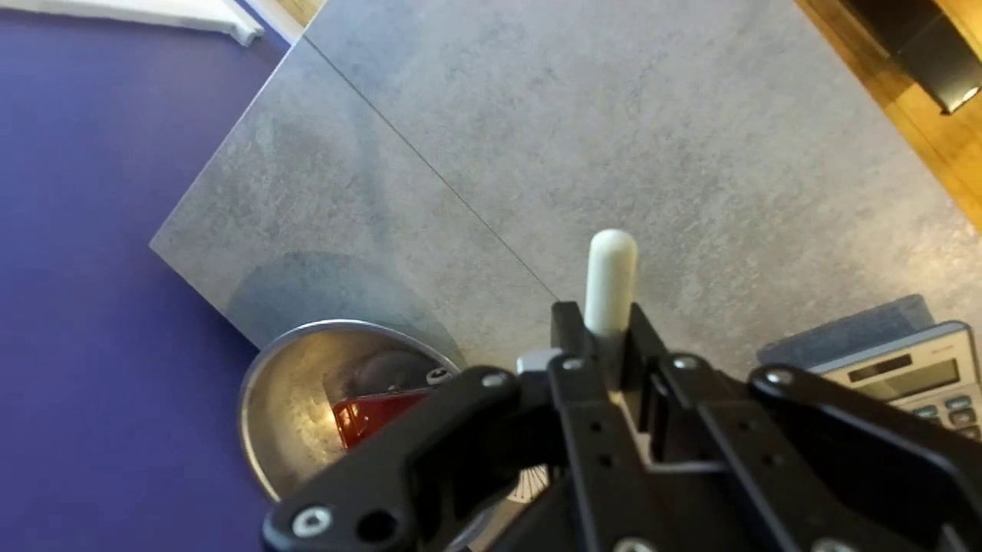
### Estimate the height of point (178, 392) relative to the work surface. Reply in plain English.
It's 65 mm up.

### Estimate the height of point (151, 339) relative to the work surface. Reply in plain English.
It's 49 mm up.

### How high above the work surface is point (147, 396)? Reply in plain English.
It's 83 mm up.

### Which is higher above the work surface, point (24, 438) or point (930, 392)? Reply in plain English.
It's point (24, 438).

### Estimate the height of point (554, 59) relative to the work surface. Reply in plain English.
Its height is 0 mm.

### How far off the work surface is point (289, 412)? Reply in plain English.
Its height is 36 mm.

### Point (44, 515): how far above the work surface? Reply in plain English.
It's 174 mm up.

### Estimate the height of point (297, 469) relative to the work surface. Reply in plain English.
It's 49 mm up.

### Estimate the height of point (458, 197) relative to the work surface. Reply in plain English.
It's 0 mm up.

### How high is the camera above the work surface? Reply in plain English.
It's 374 mm up.

